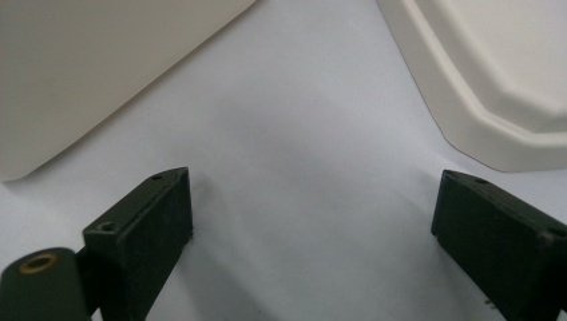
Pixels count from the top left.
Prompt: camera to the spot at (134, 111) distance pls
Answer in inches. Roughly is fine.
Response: Approximately 5 inches

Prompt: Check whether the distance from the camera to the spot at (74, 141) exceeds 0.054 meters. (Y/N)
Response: Y

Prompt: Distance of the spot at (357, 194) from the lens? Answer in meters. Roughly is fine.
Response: Approximately 0.11 meters

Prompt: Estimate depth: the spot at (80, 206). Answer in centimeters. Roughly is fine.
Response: Approximately 9 centimeters

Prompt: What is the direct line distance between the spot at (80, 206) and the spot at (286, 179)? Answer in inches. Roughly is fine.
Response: Approximately 3 inches

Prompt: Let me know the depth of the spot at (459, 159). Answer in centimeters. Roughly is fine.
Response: Approximately 11 centimeters

